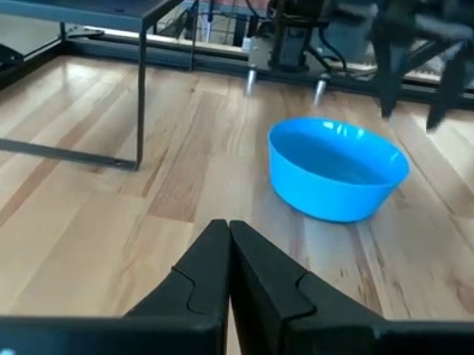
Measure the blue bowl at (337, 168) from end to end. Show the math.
Physical span ≈ 10.0 cm
Edge pixels: (269, 149), (392, 190)
Span in the image = √((392 − 269)² + (190 − 149)²) = 130 px
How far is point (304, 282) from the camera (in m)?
0.07
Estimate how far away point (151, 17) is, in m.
0.31
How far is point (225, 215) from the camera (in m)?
0.32
